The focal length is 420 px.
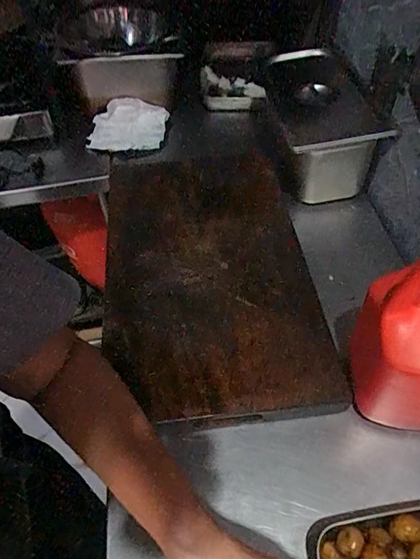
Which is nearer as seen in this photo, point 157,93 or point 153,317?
point 153,317

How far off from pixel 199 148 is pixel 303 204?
0.442 meters

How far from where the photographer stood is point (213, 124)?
43.36 inches

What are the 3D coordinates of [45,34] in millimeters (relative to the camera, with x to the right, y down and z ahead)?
(-382, -570, 980)

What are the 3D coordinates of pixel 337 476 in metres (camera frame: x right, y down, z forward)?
(0.149, 0.231, 0.494)

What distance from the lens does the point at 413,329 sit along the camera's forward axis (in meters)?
0.402

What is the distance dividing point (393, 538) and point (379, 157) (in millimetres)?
538

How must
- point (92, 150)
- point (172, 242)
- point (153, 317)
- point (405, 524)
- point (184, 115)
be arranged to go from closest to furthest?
point (405, 524) < point (153, 317) < point (172, 242) < point (92, 150) < point (184, 115)

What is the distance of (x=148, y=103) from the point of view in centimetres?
101.7

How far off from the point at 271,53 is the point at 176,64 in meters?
0.231

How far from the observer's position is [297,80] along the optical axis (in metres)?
0.899

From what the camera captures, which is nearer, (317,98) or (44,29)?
(317,98)

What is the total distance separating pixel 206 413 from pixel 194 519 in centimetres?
23.5

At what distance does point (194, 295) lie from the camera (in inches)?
24.59

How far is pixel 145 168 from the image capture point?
87.3 cm

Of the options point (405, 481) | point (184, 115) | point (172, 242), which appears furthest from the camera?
point (184, 115)

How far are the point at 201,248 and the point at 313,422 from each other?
321 mm

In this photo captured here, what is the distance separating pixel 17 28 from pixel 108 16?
0.731ft

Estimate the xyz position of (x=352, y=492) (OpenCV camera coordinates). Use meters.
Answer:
(0.163, 0.243, 0.482)

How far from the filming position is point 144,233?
0.744m

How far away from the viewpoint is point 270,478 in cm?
49.5

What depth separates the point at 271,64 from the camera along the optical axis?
3.185ft

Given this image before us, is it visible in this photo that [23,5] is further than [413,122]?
Yes
